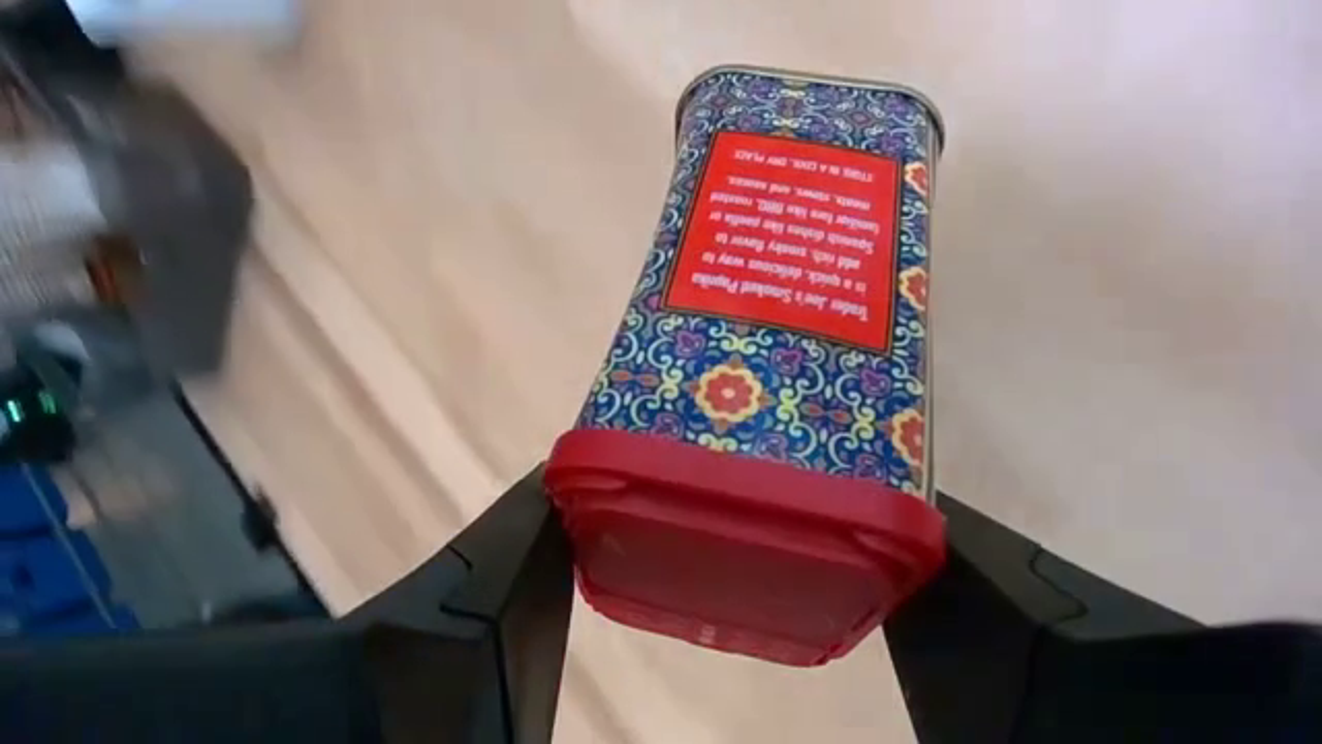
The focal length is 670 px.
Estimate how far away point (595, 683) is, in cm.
33.5
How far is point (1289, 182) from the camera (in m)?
0.160
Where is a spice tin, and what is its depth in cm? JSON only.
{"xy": [796, 311], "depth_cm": 7.9}
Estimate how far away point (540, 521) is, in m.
0.081
